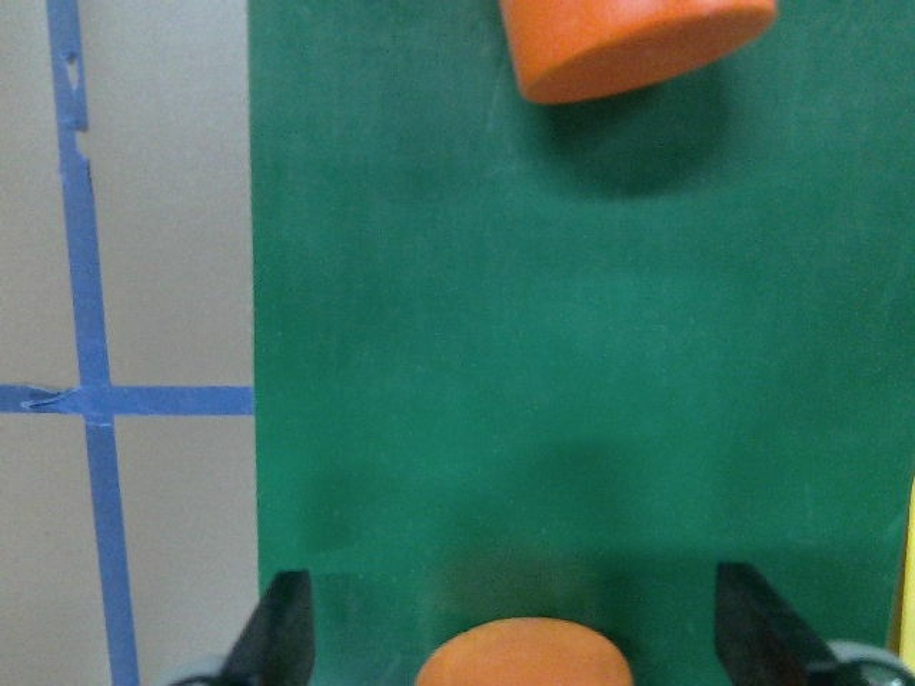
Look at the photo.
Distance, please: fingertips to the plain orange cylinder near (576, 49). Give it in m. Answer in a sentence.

Right now, the plain orange cylinder near (576, 49) is 0.118 meters from the gripper tips.

